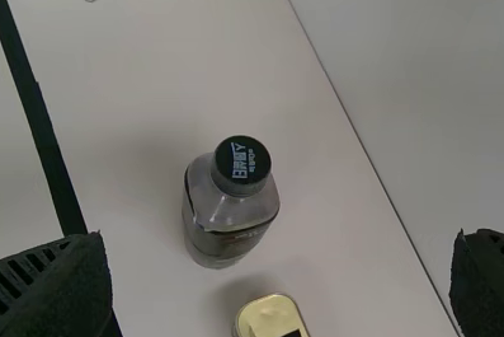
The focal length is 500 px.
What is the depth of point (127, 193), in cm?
47.3
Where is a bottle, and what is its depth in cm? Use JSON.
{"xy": [232, 197], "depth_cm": 34.8}
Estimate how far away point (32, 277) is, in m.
0.093
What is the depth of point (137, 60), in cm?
52.9
